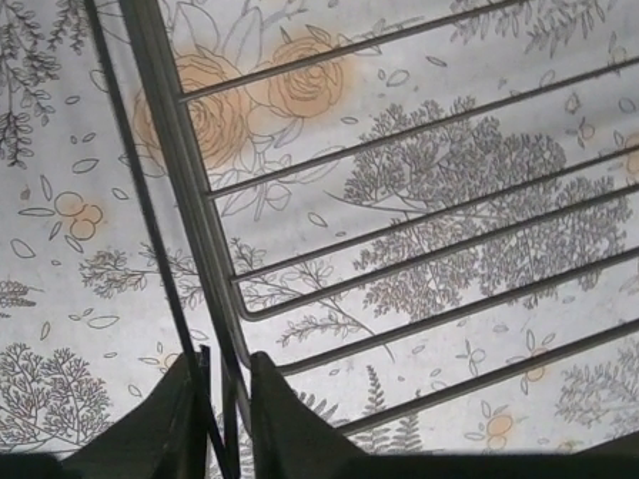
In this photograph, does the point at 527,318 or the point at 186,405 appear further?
the point at 527,318

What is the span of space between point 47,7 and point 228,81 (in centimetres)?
6.0

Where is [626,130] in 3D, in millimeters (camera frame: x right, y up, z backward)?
(120, 42, -262)

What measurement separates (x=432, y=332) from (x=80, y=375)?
144 millimetres

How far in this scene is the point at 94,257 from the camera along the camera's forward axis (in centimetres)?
20.8

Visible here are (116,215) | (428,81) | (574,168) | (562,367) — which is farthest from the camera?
(562,367)

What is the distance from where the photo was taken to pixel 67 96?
0.190 m

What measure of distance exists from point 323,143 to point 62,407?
139 millimetres

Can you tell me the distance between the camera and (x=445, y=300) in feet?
0.854

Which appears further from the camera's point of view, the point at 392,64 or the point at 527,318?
the point at 527,318

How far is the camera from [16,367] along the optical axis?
0.210 meters

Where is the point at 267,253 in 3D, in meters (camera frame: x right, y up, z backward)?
(-0.020, -0.005, -0.228)

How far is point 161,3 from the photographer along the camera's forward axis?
0.192 metres

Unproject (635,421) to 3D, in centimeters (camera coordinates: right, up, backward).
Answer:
(15.4, -9.0, -31.8)

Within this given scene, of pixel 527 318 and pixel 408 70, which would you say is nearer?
pixel 408 70

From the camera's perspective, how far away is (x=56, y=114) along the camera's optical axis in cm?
19.1

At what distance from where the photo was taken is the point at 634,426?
1.047 ft

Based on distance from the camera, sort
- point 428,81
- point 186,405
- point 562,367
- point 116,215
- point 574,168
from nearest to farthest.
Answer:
point 186,405, point 116,215, point 428,81, point 574,168, point 562,367

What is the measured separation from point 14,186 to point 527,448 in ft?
0.839

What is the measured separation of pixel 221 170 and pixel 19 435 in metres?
0.128

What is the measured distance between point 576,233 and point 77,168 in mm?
201

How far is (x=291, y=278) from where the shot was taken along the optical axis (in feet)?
0.770

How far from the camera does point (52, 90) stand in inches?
7.41
